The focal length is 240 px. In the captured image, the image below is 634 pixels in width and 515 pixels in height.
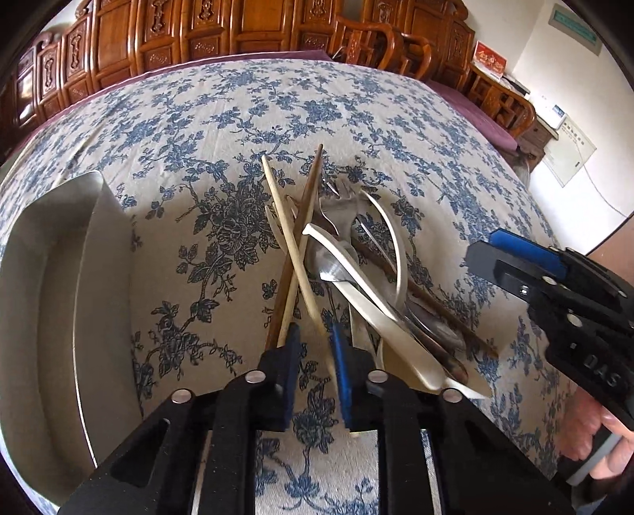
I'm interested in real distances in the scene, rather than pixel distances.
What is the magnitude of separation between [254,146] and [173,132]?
10.7 centimetres

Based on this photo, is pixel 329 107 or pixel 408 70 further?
pixel 408 70

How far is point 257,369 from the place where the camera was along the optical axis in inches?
3.23

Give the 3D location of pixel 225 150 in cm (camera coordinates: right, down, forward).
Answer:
(-8.6, -11.2, 19.8)

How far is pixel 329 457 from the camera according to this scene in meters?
0.10

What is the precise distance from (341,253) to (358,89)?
1.156 feet

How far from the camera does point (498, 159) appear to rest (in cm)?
31.8

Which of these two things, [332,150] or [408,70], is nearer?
[332,150]

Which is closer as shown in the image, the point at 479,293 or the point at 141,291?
the point at 141,291

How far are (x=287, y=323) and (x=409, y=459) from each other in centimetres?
10.2

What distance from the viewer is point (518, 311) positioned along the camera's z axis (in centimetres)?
17.0

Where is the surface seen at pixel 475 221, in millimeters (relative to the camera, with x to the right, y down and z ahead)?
(165, -50, 211)

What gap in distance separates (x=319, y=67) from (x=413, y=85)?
22.6 cm

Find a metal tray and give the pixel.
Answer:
[60,309]

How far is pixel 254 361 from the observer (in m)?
0.12

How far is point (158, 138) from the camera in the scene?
7.84 inches

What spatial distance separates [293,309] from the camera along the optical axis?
0.14 m

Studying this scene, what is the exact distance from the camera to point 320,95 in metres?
0.28
